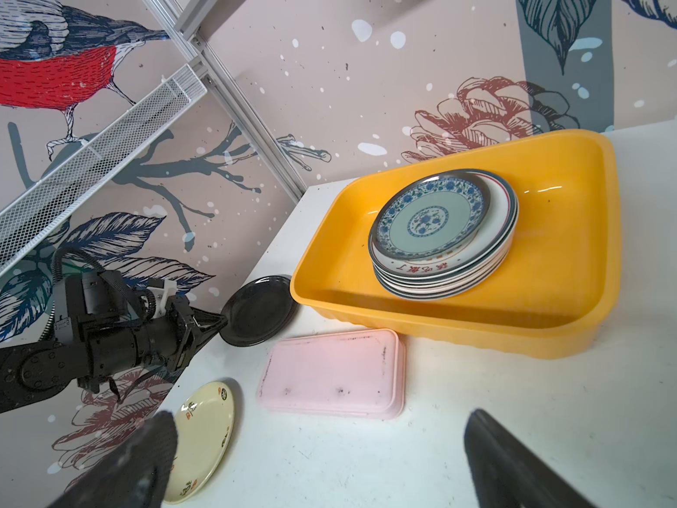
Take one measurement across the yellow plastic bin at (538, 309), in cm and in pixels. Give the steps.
Actual span ≈ 36.7 cm
Opposite edges: (333, 204), (620, 254)
Apparent span = √((620 - 333)² + (254 - 204)²) = 291 px
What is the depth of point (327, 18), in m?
0.48
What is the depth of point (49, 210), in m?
0.45
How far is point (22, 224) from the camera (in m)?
0.43
